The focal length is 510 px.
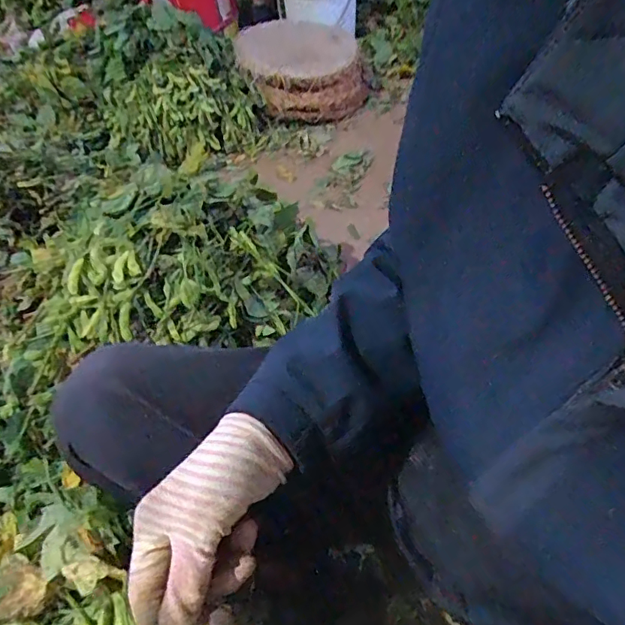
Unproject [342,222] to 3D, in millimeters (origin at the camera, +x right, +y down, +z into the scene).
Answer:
(74, -218, 1236)

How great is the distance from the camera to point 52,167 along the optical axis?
125.3 centimetres

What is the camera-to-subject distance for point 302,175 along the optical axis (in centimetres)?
140.4

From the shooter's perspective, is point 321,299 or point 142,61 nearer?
point 321,299

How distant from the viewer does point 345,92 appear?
1589 mm

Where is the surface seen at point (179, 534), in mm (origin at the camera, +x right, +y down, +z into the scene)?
(-83, 138, 316)

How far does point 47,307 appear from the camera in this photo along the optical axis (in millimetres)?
821

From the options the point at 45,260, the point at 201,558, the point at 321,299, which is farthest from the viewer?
the point at 321,299

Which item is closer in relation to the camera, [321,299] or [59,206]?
[321,299]

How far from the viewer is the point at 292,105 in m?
1.531

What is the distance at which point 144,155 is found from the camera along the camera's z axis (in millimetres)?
1439

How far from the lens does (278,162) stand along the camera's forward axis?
1455 millimetres

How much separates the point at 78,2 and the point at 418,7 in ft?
4.624

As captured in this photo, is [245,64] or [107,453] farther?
[245,64]

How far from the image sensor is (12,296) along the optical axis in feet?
3.824

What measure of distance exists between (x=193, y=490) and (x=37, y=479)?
648mm

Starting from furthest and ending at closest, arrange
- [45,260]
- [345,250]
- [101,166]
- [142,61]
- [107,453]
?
[142,61], [101,166], [345,250], [45,260], [107,453]

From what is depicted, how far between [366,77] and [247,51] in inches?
18.58

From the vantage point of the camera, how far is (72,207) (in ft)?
3.960

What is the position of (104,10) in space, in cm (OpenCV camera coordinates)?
(-83.5, -121.1, 203.9)

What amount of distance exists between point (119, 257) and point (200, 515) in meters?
0.573

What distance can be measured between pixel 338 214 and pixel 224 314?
0.532m

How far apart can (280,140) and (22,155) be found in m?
0.693
